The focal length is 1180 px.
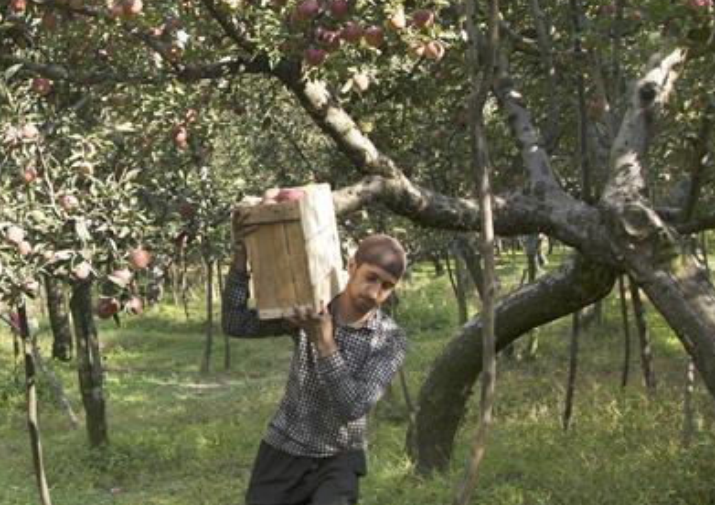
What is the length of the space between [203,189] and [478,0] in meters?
3.10

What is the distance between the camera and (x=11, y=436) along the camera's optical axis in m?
14.6

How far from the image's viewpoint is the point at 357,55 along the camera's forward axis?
7077 mm

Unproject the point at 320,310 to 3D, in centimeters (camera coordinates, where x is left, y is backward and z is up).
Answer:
(15, -488, -23)

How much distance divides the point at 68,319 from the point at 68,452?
12.3m

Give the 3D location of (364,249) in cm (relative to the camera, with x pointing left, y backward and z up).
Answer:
(-3, -532, 2)

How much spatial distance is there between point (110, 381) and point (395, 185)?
1291 cm

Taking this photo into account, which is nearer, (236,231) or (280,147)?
(236,231)

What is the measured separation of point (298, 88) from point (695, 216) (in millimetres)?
3942

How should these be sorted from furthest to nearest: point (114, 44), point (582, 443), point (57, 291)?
1. point (57, 291)
2. point (582, 443)
3. point (114, 44)

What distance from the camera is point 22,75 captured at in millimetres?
7008

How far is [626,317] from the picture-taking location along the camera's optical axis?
13799 mm

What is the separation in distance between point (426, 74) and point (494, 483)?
3.43 metres

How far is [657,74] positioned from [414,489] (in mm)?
4024

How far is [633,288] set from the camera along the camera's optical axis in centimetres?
1220

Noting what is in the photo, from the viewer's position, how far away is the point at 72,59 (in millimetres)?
7454

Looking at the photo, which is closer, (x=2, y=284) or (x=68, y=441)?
(x=2, y=284)

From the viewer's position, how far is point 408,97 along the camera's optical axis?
426 inches

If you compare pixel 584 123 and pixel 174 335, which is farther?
pixel 174 335

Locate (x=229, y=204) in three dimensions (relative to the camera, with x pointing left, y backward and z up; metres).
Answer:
(0.85, -7.72, 0.32)

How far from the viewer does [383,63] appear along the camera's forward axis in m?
8.59

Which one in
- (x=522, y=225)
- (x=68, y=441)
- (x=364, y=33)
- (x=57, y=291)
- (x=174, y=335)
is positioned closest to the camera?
(x=364, y=33)

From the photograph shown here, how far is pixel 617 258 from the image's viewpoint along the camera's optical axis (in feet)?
26.9
